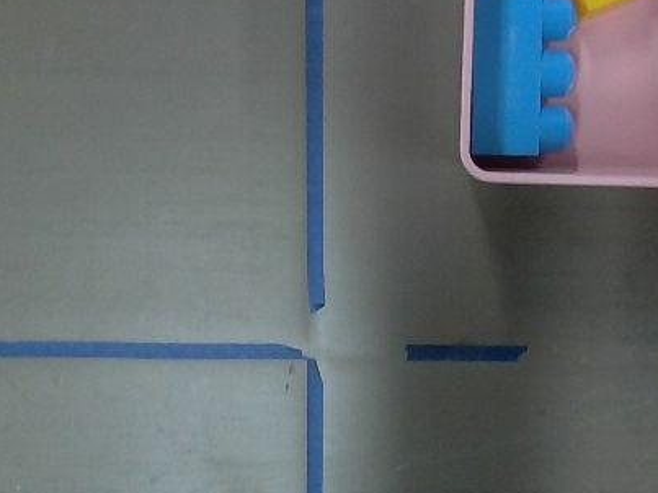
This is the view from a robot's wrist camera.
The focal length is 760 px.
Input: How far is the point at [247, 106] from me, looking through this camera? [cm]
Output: Somewhere near 45.5 cm.
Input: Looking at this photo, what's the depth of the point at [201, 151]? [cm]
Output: It's about 46.0 cm away.
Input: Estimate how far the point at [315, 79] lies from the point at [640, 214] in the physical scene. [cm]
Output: It comes to 21.0 cm.
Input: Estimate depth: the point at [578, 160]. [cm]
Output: It's 43.8 cm away.
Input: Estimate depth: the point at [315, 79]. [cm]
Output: Approximately 45.0 cm.
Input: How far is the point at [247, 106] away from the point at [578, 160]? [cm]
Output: Best guess: 19.9 cm.
